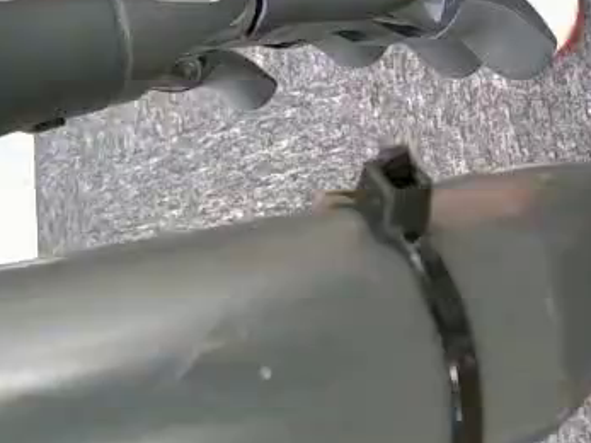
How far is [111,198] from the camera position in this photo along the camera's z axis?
105.1 centimetres

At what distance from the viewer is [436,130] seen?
710 mm

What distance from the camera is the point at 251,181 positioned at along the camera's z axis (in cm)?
86.9

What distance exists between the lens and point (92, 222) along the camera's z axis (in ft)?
3.53

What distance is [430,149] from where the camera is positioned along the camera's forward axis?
0.71 m

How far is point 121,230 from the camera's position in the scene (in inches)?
40.57

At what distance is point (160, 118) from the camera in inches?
38.97
